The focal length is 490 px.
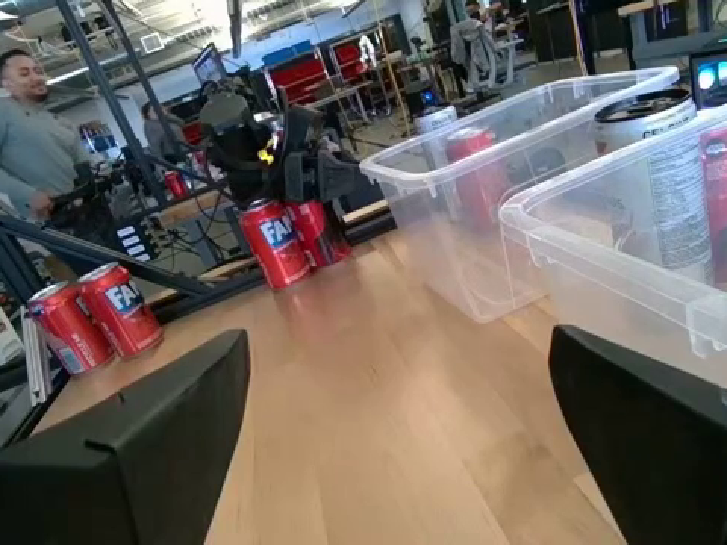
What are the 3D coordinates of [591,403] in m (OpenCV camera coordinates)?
(0.043, 0.025, 0.092)

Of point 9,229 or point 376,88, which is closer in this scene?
point 9,229

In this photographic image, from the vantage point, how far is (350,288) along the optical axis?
0.59m

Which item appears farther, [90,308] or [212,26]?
[212,26]

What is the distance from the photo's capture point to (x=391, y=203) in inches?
19.74

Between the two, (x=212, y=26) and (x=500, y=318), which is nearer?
(x=500, y=318)

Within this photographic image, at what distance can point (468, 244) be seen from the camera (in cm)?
41.4

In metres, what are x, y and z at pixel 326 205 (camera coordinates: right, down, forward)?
(-0.051, -0.093, 0.676)

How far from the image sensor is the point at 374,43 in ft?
14.34

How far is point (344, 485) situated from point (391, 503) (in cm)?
3.8

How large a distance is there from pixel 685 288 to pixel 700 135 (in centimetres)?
18.6

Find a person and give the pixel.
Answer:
(17, 137)

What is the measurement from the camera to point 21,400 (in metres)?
0.65

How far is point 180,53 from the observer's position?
13.134ft

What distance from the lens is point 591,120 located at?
38.9cm

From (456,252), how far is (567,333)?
31.6cm

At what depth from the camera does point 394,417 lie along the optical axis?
358 mm

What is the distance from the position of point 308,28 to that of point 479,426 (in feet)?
15.24
